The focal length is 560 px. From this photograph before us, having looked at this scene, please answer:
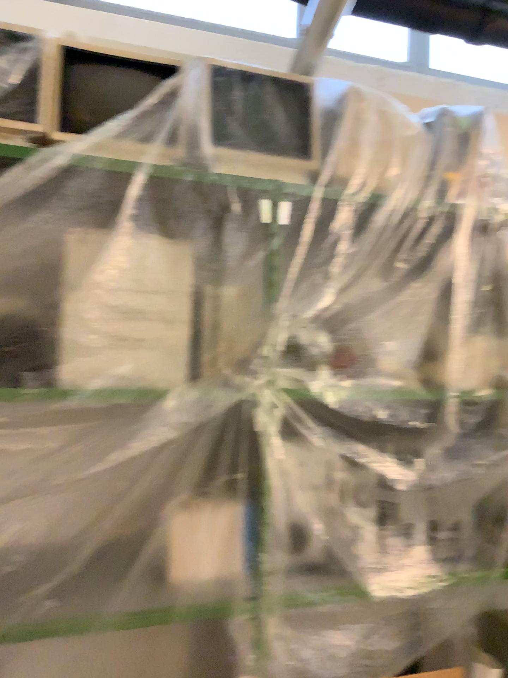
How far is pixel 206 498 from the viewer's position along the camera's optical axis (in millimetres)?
2002

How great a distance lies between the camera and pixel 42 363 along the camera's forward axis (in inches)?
63.0

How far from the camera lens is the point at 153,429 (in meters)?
1.61

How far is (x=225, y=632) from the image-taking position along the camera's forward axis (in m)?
1.67

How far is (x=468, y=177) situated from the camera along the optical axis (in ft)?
6.46

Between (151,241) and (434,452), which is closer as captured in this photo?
(151,241)

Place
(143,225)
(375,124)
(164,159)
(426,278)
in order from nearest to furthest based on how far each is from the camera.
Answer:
1. (143,225)
2. (164,159)
3. (426,278)
4. (375,124)

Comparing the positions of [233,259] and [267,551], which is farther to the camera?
[267,551]

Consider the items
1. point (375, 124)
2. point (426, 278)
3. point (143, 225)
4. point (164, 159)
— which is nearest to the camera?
point (143, 225)

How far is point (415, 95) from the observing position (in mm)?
2537

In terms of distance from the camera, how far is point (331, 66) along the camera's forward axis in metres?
2.75

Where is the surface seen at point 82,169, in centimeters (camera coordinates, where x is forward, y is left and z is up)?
(167, 51, 48)

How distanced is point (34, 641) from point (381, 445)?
1142 millimetres

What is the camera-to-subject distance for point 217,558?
6.24ft

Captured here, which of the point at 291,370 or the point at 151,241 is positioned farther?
the point at 291,370

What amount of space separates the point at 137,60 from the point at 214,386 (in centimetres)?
111

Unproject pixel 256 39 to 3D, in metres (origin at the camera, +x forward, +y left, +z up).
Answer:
(2.47, -0.02, 1.28)

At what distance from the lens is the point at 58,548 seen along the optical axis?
1.55 meters

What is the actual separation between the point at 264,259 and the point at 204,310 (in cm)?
24

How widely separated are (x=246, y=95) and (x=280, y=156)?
0.23m

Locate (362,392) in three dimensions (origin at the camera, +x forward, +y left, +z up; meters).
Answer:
(1.86, -0.36, -0.20)

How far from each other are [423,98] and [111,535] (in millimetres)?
2182

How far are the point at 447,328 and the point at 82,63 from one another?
1.50 meters
